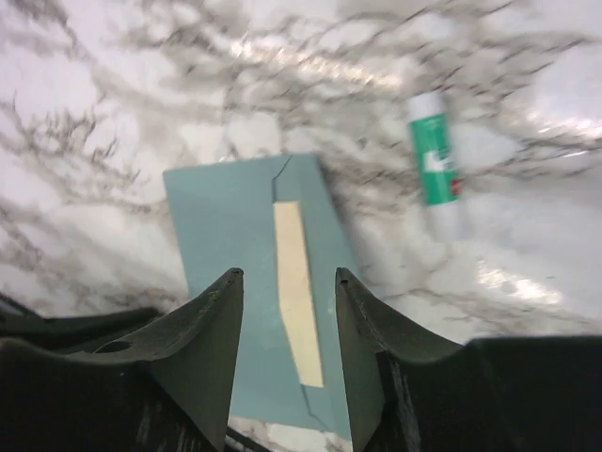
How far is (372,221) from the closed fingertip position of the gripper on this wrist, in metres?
0.11

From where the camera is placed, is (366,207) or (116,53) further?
(116,53)

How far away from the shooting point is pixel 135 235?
0.32 m

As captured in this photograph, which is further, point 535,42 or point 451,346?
point 535,42

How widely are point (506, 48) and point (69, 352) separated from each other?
0.34m

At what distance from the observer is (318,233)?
0.25 metres

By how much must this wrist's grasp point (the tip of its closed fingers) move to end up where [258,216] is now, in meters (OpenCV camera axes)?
(-0.027, -0.028, 0.118)

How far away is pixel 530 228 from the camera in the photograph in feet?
0.68

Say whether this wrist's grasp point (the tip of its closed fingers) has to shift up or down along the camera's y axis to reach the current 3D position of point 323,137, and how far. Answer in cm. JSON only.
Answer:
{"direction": "up", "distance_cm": 7.7}

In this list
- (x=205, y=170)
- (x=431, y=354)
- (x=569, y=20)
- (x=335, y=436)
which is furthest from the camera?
(x=335, y=436)

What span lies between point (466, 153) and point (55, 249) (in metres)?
0.37

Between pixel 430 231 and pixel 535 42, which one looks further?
pixel 430 231

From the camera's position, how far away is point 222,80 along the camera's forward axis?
0.25 meters

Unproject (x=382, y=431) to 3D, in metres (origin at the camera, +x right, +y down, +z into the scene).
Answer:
(0.015, 0.038, 0.068)

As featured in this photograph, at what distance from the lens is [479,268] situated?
0.732ft

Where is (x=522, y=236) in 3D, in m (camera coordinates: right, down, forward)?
(0.126, 0.005, 0.210)

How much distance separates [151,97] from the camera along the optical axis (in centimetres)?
27.4

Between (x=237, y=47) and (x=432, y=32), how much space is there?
121 millimetres

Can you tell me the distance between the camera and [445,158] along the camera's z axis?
0.20 meters

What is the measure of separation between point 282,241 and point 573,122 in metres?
0.18

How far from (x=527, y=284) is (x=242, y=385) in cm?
23.3

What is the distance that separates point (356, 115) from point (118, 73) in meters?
0.19

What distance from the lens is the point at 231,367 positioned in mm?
124

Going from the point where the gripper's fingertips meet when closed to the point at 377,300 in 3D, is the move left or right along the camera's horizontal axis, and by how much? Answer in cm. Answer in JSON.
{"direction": "right", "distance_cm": 2.7}

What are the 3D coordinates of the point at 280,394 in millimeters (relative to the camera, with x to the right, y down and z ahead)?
(-19, 136, 302)

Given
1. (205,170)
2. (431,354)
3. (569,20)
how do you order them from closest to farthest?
(431,354)
(569,20)
(205,170)

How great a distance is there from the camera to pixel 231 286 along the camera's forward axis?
12.4 centimetres
